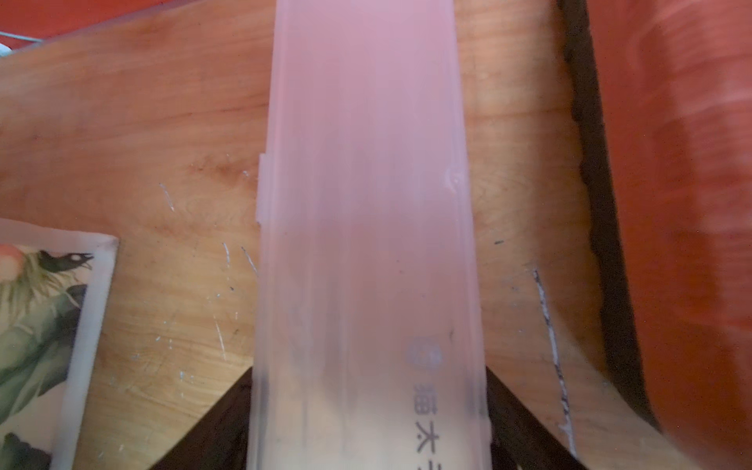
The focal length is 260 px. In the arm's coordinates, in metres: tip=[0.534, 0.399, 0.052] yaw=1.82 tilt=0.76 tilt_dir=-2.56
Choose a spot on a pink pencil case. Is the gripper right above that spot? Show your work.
Pink pencil case: at (366, 183)
Going straight down, the gripper lands at: (385, 365)
Offset right in the picture: about 0.001 m
Offset up in the picture: about 0.067 m
Picture right, in the arm's axes = (cos(yaw), sin(yaw)) = (cos(1.82), sin(1.82)) = (-0.247, 0.969)
Picture up, in the arm's axes = (-sin(yaw), cos(yaw)) = (-0.969, -0.247)
Move = offset right * picture right + offset up * picture up = 0.001 * (-0.247, 0.969) + 0.067 * (-0.969, -0.247) = (-0.065, -0.016) m
Goal = tip + move = (0.534, 0.399) + (-0.065, -0.016) = (0.469, 0.383) m
Distance to move = sqrt((-0.065)^2 + (-0.016)^2) = 0.067 m
Lined up (within 0.02 m)? 0.067 >= 0.02, so no
